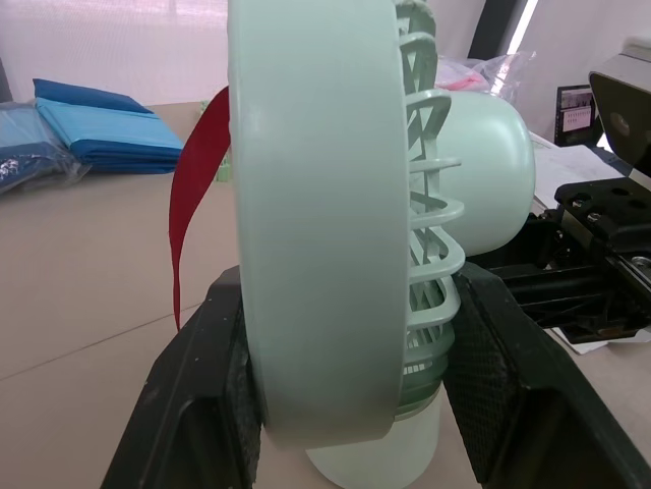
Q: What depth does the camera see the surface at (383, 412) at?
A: 69 millimeters
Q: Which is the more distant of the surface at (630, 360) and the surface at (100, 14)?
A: The surface at (100, 14)
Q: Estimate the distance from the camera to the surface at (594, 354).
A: 322 millimeters
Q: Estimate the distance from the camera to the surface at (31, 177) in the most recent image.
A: 337 millimeters
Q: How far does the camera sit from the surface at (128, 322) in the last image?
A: 264 millimeters
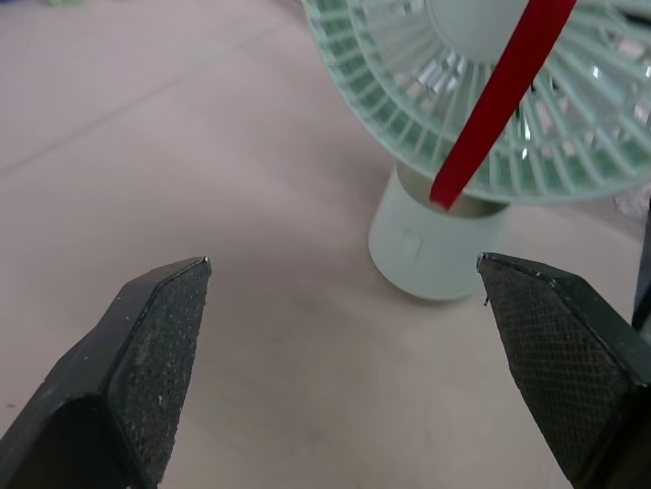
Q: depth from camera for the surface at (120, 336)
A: 61 millimeters
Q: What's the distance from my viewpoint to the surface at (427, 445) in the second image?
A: 189 millimeters
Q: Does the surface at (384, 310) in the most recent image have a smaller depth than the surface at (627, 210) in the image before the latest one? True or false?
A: False
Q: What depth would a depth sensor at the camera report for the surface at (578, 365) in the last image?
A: 65 millimeters
